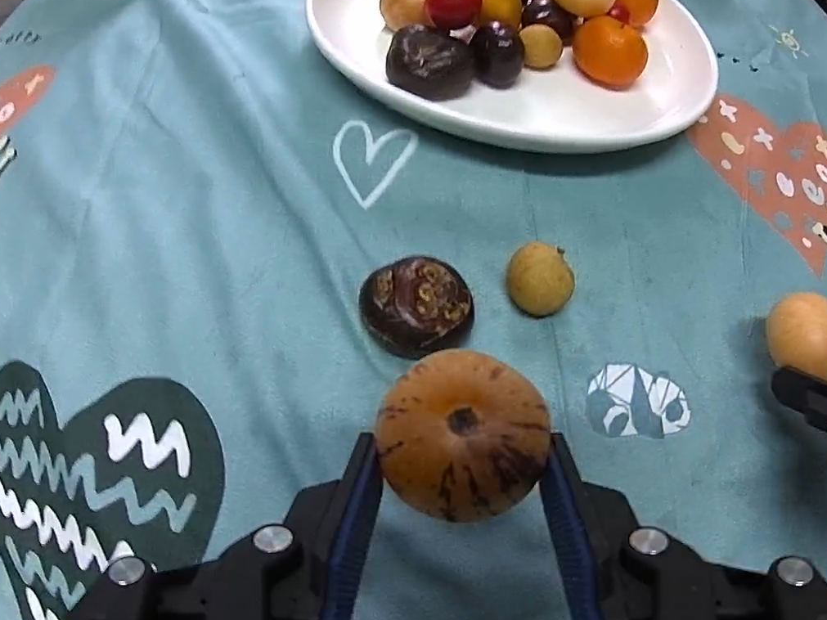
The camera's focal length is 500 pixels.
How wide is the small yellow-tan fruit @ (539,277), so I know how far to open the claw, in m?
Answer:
The small yellow-tan fruit @ (539,277): about 0.027 metres.
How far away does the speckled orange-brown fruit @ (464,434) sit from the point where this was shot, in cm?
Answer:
I'd say 10.5 centimetres.
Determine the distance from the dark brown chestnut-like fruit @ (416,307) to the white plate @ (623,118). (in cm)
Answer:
About 16.9 centimetres, straight-line.
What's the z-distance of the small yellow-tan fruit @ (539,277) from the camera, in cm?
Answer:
The small yellow-tan fruit @ (539,277) sits about 19.3 centimetres away.
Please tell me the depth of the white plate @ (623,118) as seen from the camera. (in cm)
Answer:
The camera is 25.7 centimetres from the white plate @ (623,118).
